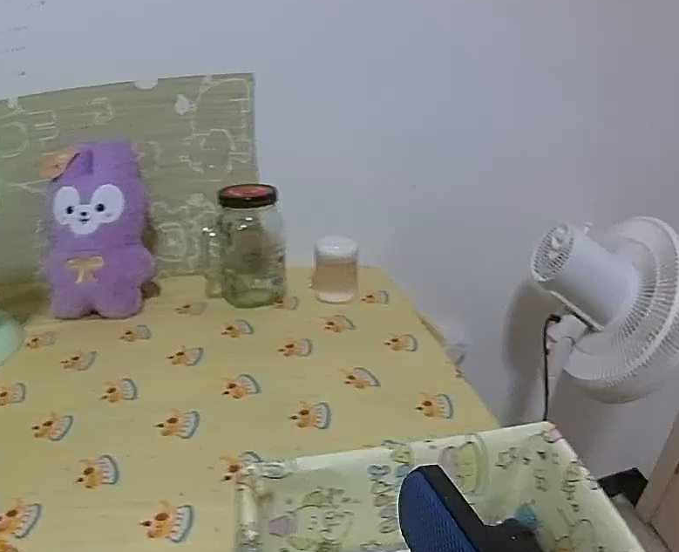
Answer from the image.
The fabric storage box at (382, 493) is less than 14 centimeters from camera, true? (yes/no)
no
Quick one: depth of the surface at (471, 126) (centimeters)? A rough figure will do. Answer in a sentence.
That's 78 centimeters.
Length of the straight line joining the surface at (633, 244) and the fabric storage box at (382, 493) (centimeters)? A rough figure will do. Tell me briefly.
Best guess: 67 centimeters.
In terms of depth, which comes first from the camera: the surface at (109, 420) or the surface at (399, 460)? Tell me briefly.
The surface at (399, 460).
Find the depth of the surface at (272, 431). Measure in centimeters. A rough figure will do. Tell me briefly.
Roughly 45 centimeters from the viewpoint.
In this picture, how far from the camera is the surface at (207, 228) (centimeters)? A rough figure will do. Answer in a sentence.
It's 73 centimeters away.
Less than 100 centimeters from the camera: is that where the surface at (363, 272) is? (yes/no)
yes
